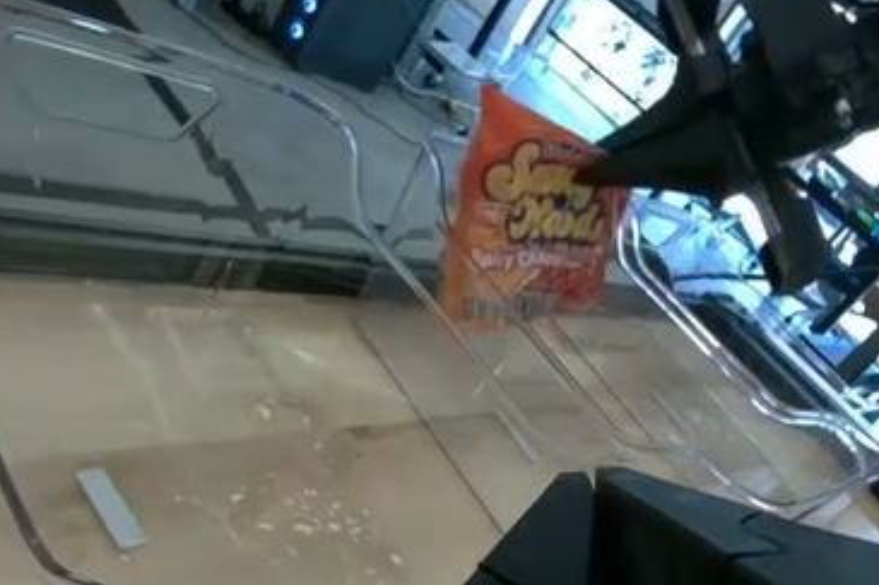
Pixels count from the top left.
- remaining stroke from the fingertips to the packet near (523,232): 12 in
